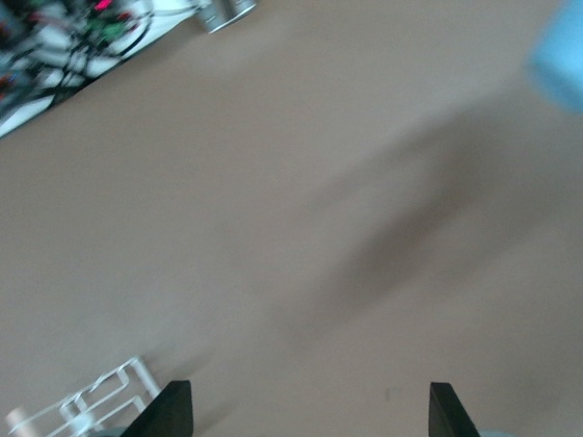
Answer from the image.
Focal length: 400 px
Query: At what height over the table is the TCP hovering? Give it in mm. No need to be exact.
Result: The tips are 478mm up.
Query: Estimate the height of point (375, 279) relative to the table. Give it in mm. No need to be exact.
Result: It's 0mm up.
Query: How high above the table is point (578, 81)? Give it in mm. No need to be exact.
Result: It's 357mm up.
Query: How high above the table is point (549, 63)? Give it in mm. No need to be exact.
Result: Its height is 350mm.
